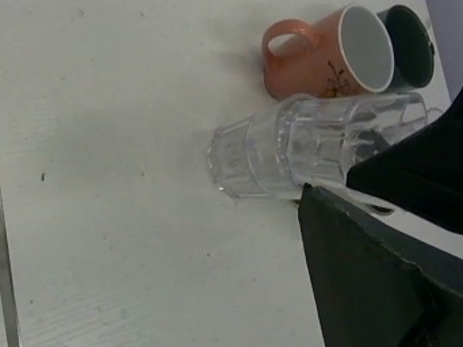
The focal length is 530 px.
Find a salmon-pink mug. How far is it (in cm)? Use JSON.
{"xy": [339, 56], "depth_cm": 44.1}
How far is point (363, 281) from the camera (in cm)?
10.5
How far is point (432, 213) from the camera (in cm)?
31.1
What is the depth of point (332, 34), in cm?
44.5
